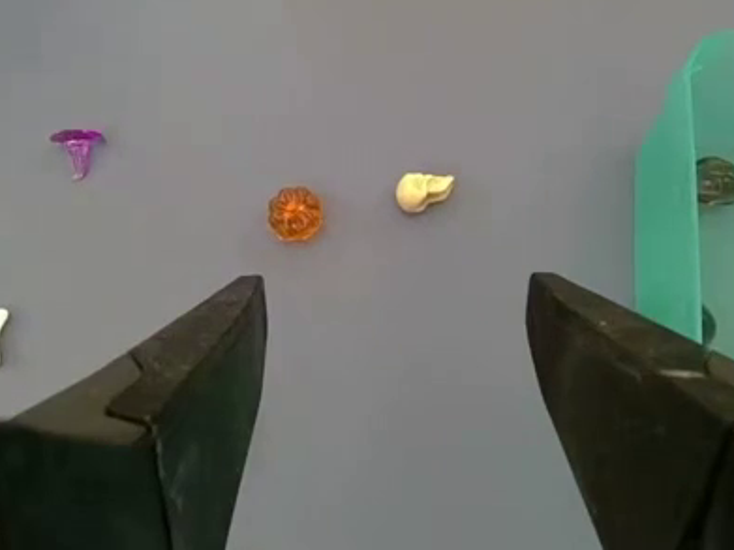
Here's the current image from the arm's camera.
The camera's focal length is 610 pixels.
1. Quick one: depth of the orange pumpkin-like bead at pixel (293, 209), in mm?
About 258 mm.
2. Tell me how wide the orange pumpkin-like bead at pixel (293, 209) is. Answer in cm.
I'd estimate 2.3 cm.
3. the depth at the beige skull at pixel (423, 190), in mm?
I'd estimate 253 mm.
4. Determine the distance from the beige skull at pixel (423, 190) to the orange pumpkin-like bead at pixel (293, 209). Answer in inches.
~2.1 in
